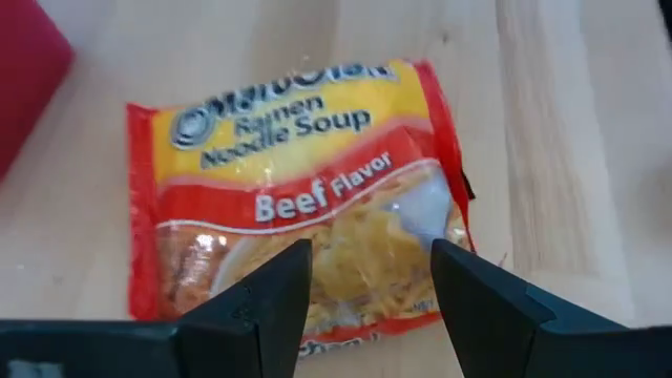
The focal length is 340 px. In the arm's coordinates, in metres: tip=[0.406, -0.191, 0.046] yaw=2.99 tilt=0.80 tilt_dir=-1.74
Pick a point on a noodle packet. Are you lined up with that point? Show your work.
Noodle packet: pixel (311, 156)
Going straight down, the gripper lands at: (368, 258)
Offset right in the image ≈ -0.021 m
Offset up in the image ≈ 0.035 m
Image right, in the arm's axes = (cos(yaw), sin(yaw)) = (cos(2.99), sin(2.99)) = (-0.989, 0.151)
Image up, in the arm's axes = (-sin(yaw), cos(yaw)) = (-0.151, -0.989)
Move = offset right · image right + offset up · image up = -0.021 · (-0.989, 0.151) + 0.035 · (-0.151, -0.989) = (0.015, -0.038) m
New position = tip + move = (0.406, -0.191) + (0.015, -0.038) = (0.421, -0.229) m
Distance to move = √(0.015² + (-0.038)²) = 0.041 m
Lined up (within 0.02 m)? 0.041 ≥ 0.02, so no
